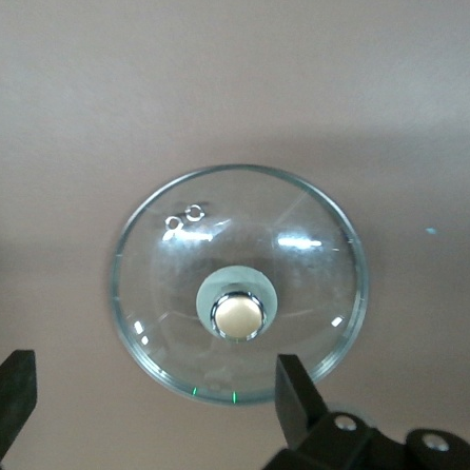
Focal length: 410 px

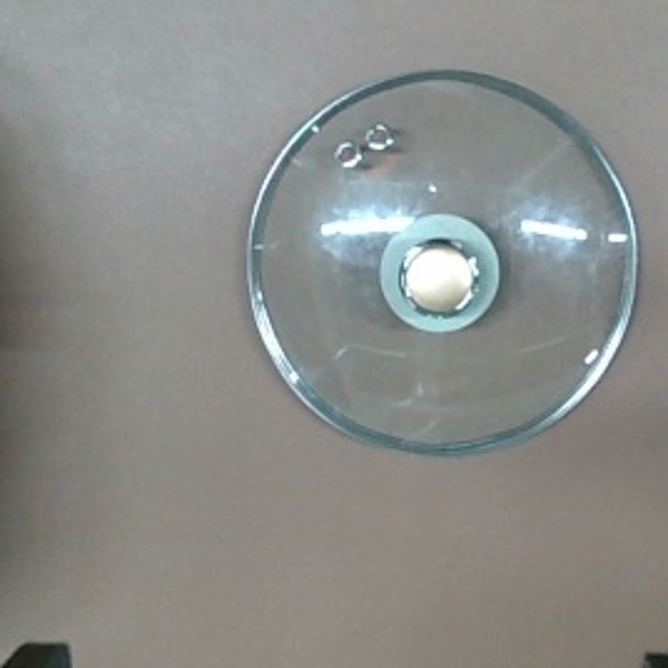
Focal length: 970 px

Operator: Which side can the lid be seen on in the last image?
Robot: right
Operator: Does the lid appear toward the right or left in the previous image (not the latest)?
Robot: left
